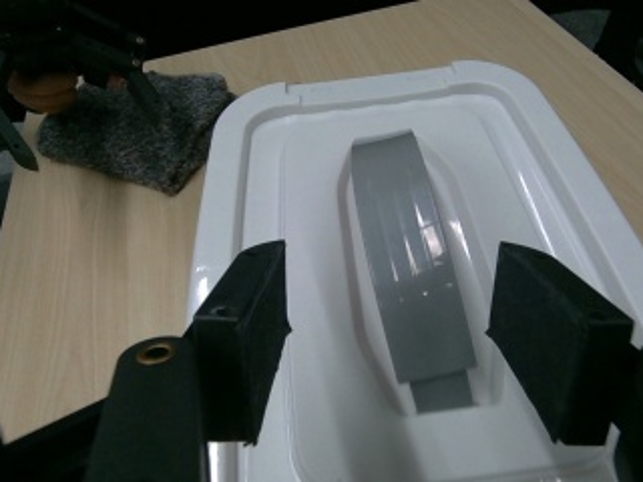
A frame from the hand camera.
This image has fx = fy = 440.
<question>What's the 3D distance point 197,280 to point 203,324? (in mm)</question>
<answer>105 millimetres</answer>
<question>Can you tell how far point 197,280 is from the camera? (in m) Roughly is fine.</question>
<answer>0.17 metres</answer>
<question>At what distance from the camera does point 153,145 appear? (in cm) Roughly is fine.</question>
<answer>39 centimetres</answer>
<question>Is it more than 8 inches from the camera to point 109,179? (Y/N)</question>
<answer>Y</answer>
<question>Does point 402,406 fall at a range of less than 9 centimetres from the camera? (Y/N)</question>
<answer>N</answer>
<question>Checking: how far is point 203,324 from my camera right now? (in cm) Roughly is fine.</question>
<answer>7 centimetres</answer>
